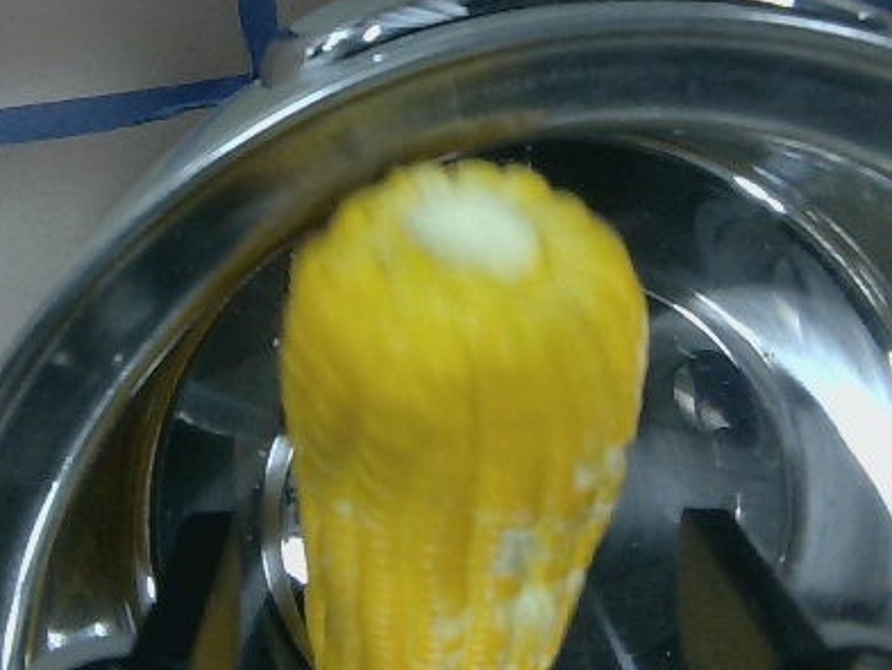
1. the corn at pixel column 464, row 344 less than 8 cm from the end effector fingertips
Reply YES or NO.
YES
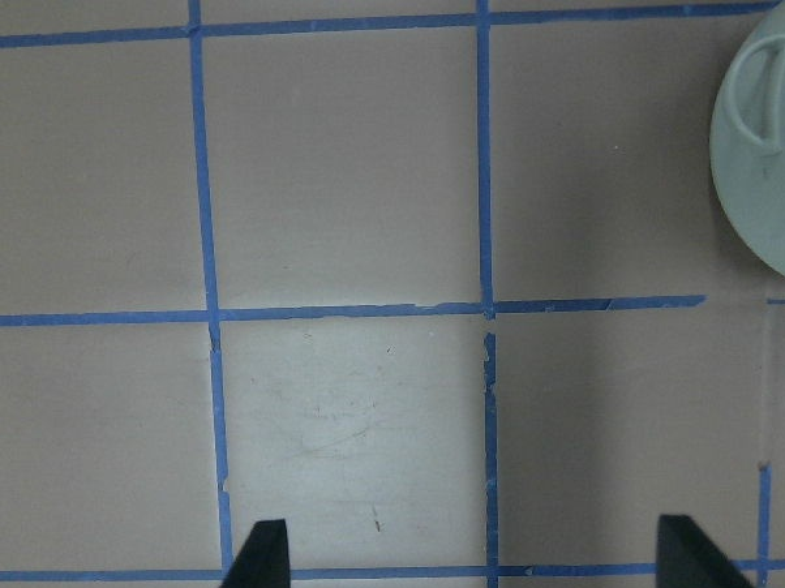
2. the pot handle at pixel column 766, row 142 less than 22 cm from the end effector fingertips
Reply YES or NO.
NO
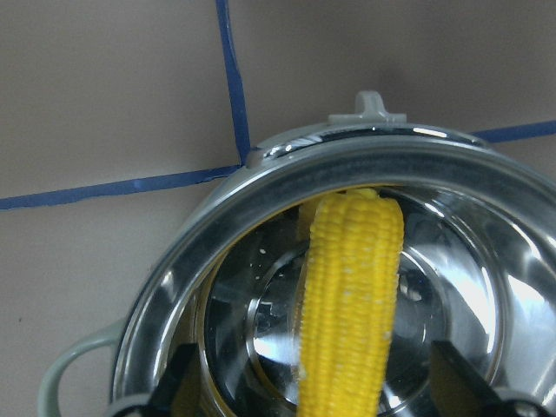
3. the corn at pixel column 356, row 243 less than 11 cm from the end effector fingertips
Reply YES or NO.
YES
